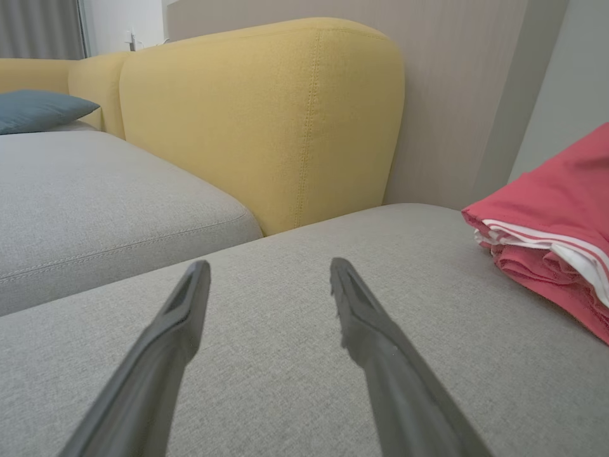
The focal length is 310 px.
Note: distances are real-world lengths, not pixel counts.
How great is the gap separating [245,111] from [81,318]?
51.3cm

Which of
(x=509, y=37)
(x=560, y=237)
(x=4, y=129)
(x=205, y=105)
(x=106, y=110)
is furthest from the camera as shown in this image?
(x=106, y=110)

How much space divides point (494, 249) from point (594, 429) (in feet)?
0.642

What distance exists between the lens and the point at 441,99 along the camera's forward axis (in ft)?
2.225

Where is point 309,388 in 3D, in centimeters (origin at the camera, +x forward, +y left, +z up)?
(19.0, -0.3, -10.0)

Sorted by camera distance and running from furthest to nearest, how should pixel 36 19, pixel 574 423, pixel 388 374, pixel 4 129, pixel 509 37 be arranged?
pixel 36 19 > pixel 4 129 > pixel 509 37 > pixel 574 423 > pixel 388 374

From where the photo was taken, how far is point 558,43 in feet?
2.359

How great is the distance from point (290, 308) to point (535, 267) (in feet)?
0.800

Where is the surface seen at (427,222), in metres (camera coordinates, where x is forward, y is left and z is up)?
(0.520, -0.195, 0.009)

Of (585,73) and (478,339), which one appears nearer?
(478,339)

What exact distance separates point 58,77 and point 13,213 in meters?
2.264

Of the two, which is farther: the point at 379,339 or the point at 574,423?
the point at 574,423

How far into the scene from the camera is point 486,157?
2.180 ft

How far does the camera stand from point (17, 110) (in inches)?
42.95

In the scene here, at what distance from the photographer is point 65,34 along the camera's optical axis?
259.9 centimetres

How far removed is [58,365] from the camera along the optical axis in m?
0.183

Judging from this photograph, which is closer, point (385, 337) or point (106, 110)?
point (385, 337)

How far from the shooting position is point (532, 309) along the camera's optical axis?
1.005 feet

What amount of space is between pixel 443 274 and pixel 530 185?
12.8 cm

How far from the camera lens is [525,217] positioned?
1.085 feet

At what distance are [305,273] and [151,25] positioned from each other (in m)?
1.880

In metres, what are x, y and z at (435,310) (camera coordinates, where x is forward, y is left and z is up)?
(0.280, -0.113, -0.072)

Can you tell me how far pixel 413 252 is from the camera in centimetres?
39.0
